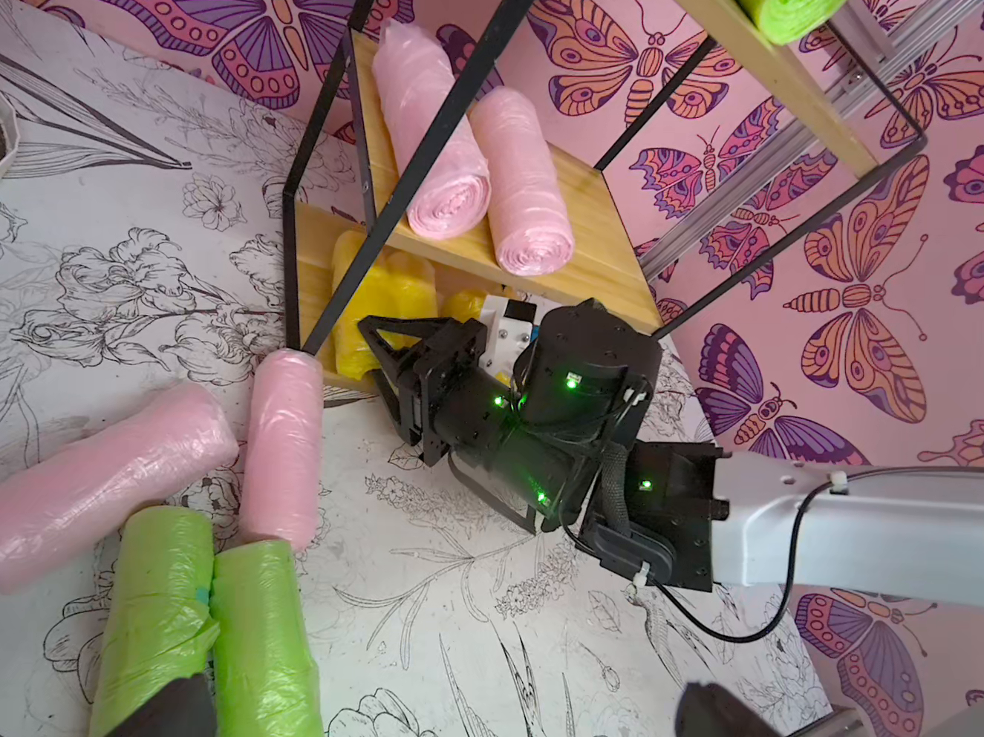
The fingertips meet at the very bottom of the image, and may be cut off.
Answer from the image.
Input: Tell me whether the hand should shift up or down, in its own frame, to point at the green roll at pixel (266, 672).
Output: Shift down.
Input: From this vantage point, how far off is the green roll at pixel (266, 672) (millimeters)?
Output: Its depth is about 281 mm.
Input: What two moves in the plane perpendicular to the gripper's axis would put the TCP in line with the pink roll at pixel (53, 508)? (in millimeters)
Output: The gripper should go 209 mm to the left and 67 mm down.
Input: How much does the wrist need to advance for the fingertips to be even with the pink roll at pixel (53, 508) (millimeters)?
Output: About 156 mm, forward only.
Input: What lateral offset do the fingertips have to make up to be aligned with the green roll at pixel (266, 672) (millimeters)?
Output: Just about 102 mm to the left.
